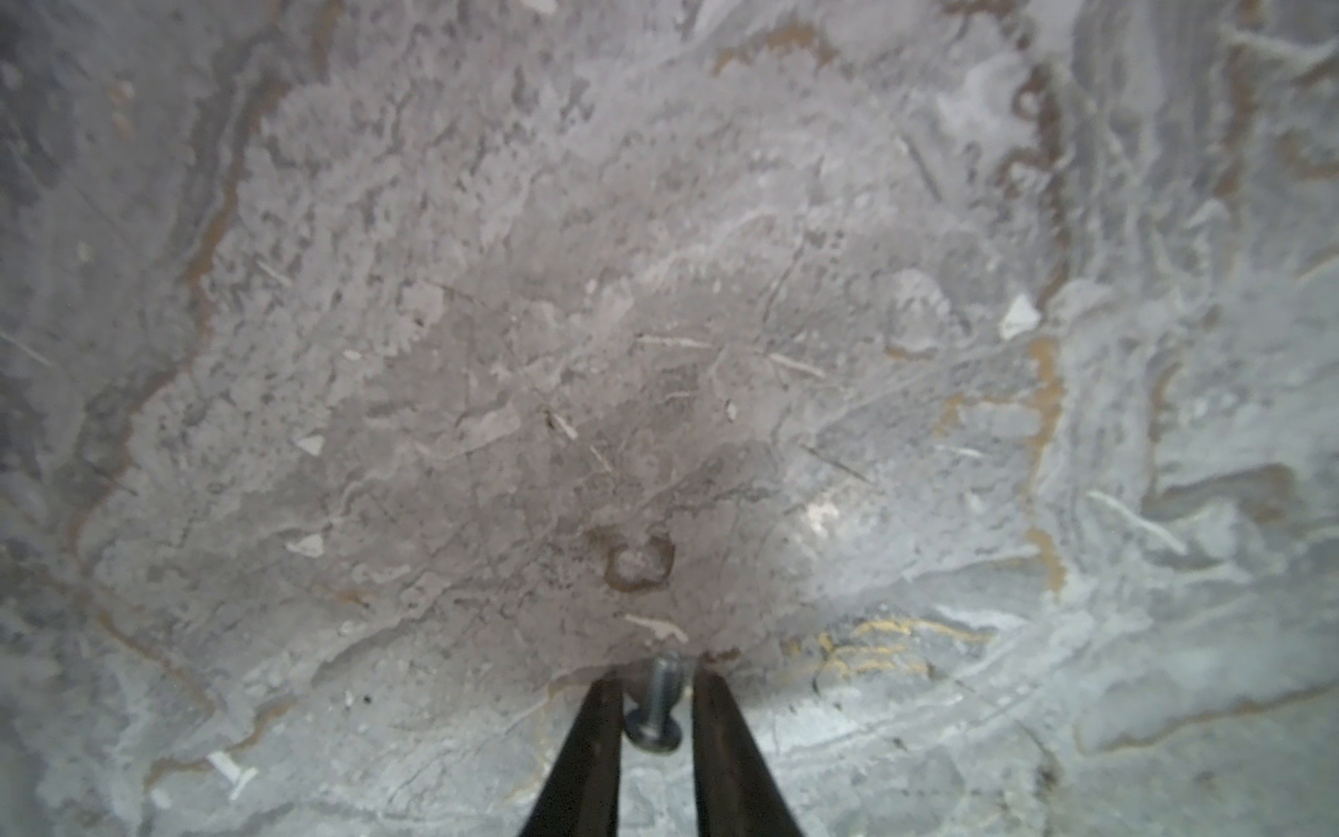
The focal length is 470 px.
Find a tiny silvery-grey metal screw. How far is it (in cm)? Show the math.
Location: (653, 730)
Endpoints: (653, 752), (654, 658)
Size in the image = sqrt((654 - 653)^2 + (752 - 658)^2) = 94 px
Actual size: about 1.9 cm
Distance from the camera = focal length * actual size / size in the image = 470 * 1.9 / 94 = 9.5 cm
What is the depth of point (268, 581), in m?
0.087
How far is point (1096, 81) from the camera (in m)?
0.064
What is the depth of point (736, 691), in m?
0.092
